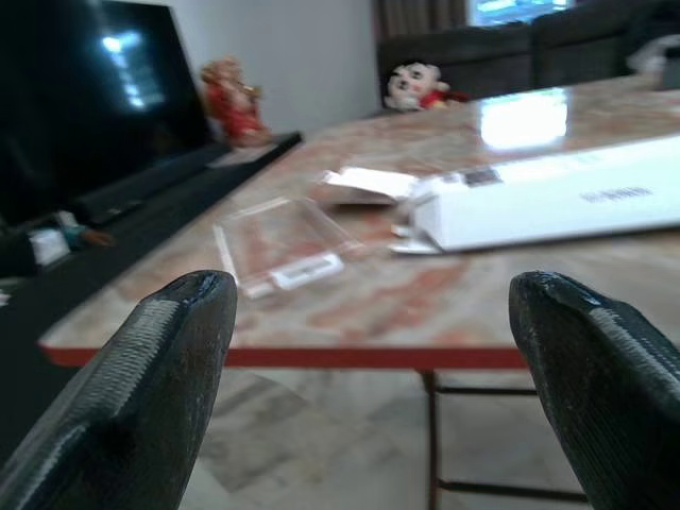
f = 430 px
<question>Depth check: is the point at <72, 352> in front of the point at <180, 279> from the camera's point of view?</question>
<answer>no</answer>
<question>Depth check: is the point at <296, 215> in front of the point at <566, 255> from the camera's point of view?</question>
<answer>no</answer>
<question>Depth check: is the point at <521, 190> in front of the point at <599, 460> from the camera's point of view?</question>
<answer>no</answer>
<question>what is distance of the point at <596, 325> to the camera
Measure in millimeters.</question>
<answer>70</answer>
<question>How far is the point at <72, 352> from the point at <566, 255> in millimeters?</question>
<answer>379</answer>
